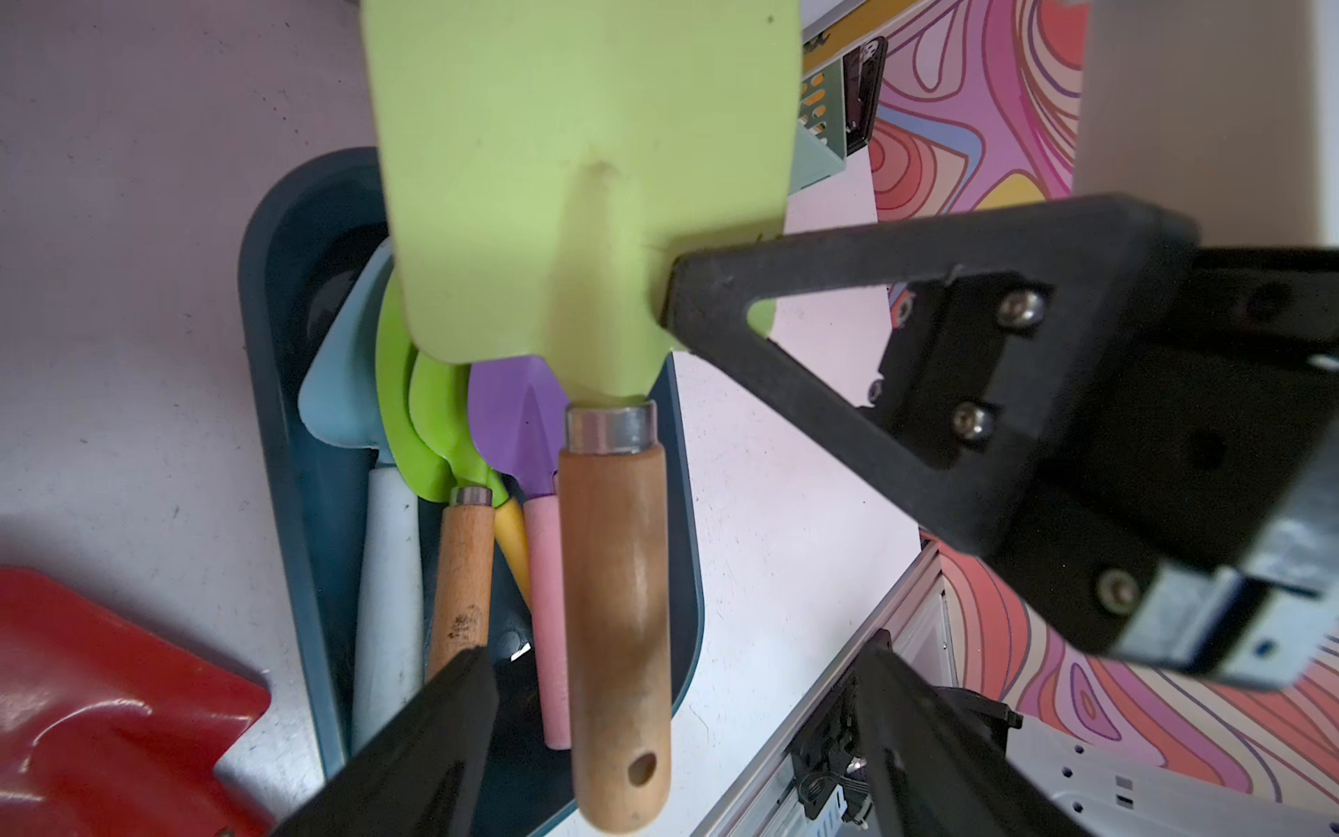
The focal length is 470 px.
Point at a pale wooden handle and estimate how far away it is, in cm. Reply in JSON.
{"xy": [611, 501], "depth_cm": 9.1}
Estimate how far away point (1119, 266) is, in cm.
8.1
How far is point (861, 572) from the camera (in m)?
0.52
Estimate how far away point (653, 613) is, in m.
0.10
